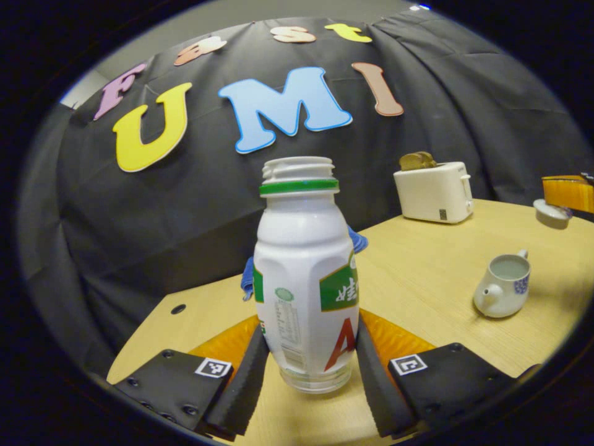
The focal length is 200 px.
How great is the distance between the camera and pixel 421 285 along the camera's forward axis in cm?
26.1

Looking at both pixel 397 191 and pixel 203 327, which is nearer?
pixel 203 327

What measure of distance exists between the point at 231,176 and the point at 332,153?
32.3 centimetres

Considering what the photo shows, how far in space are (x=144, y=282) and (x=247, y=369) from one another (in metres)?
0.767

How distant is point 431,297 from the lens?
0.223 meters

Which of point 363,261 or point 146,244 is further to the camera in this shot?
point 146,244

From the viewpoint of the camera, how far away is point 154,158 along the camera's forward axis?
1.635 feet

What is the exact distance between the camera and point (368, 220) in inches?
24.86

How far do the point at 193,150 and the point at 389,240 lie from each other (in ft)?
2.156

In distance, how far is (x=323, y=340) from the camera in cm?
8.6

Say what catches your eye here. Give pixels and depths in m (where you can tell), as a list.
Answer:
- teapot (503, 286)
- upright water bottle (304, 279)
- wooden table (437, 279): 0.257 m

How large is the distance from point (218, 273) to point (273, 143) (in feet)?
1.638

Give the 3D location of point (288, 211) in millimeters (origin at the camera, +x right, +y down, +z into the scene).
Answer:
(-4, -6, 88)

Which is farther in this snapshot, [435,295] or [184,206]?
[184,206]

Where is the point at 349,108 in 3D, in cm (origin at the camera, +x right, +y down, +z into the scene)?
(17.3, -45.0, 55.7)

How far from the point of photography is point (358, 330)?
0.102 m

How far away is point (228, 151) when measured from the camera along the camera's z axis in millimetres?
541

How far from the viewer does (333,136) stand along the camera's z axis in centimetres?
57.3
